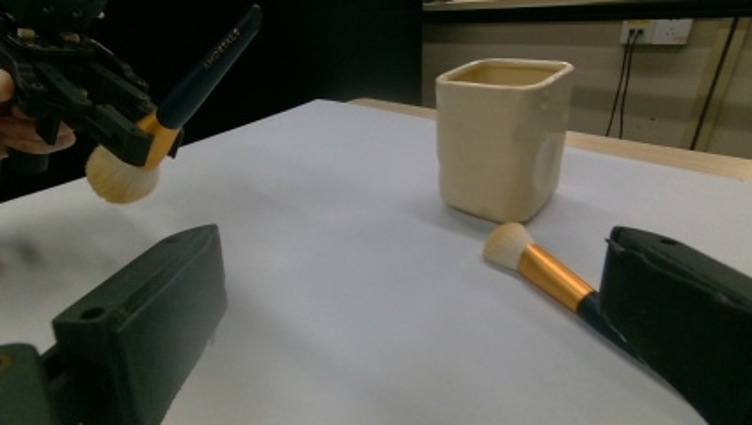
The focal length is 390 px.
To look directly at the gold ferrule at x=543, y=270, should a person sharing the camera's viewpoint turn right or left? Right.
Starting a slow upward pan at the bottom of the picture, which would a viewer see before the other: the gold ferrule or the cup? The gold ferrule.
